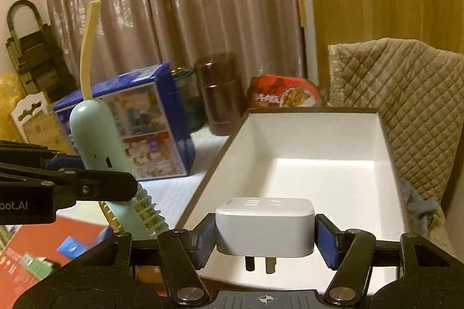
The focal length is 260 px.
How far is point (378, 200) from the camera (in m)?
0.40
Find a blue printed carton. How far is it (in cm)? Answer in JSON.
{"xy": [142, 99], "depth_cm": 42.5}
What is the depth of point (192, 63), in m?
1.48
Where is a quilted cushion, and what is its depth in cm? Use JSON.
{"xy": [415, 83], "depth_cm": 57.7}
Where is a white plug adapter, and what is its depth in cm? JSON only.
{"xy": [252, 226], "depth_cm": 12.1}
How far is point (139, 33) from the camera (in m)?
1.40
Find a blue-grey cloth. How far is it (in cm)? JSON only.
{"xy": [419, 208], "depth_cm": 62.4}
